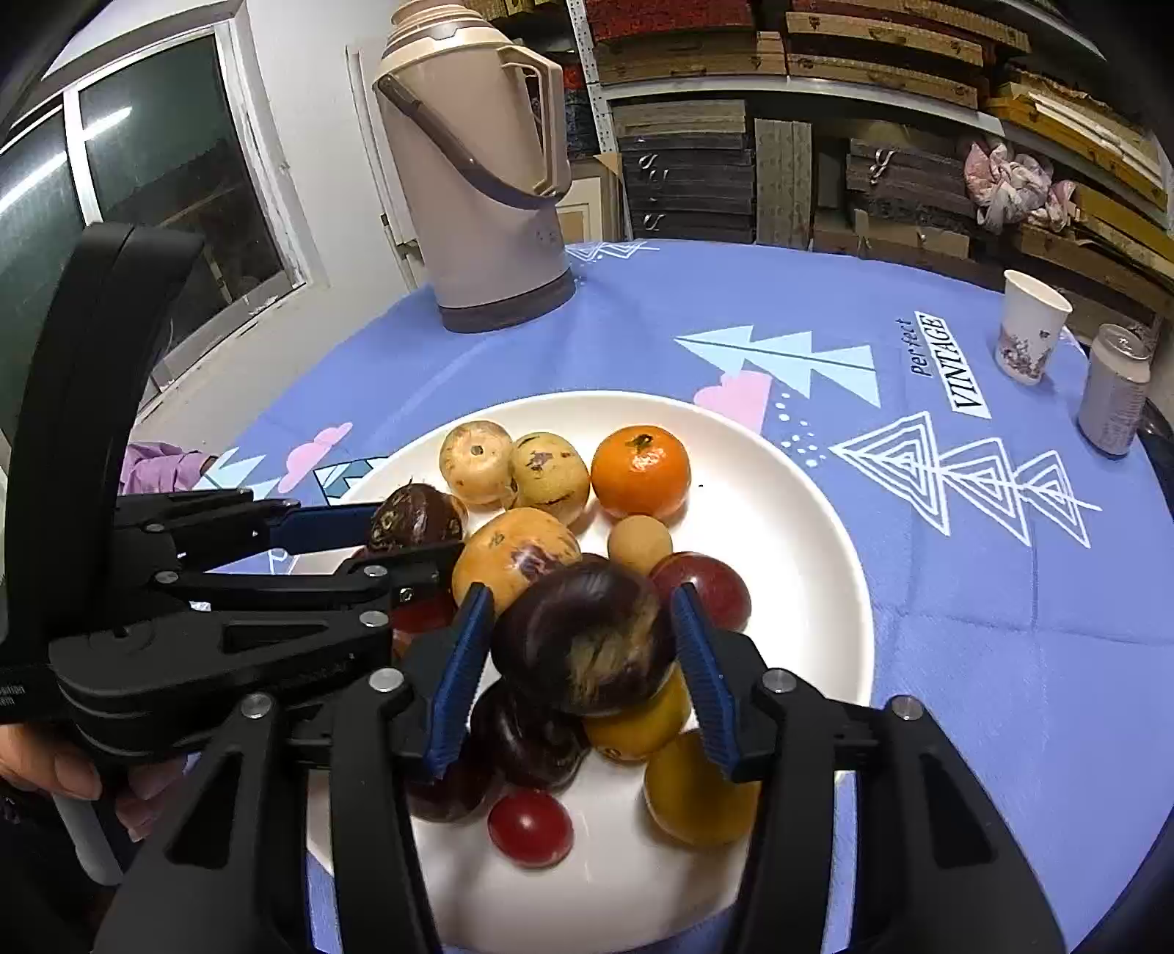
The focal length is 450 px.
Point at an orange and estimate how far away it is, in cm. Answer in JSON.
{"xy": [642, 475], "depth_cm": 18.7}
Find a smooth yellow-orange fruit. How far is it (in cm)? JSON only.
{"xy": [690, 800], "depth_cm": 9.8}
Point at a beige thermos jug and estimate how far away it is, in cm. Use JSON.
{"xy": [483, 183], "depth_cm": 32.2}
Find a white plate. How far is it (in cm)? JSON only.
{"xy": [805, 607], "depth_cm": 15.4}
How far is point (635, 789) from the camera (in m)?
0.129
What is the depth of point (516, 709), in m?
0.125
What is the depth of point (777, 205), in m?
1.015
